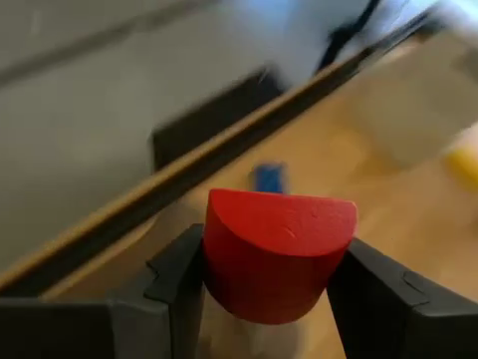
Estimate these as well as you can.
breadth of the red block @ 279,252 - 34 mm
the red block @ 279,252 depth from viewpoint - 70 mm
